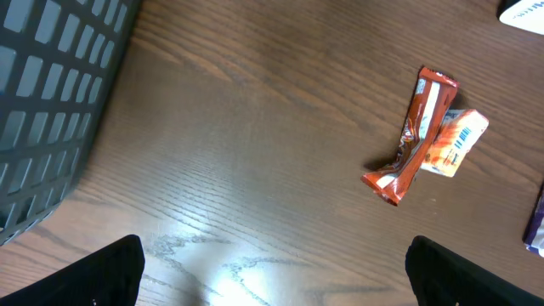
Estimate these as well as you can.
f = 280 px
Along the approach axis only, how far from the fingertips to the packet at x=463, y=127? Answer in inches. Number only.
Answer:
8.2
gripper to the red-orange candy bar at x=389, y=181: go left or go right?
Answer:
right
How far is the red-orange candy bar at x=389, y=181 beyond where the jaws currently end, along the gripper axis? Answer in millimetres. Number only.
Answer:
196
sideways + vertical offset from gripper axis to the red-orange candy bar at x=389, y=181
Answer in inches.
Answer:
right by 5.2, then down by 3.7
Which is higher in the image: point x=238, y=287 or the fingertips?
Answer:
the fingertips
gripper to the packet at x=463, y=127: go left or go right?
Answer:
right
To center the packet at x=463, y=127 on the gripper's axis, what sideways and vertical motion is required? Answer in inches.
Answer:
right by 8.1, then down by 1.3
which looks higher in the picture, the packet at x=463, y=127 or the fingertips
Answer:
the packet at x=463, y=127
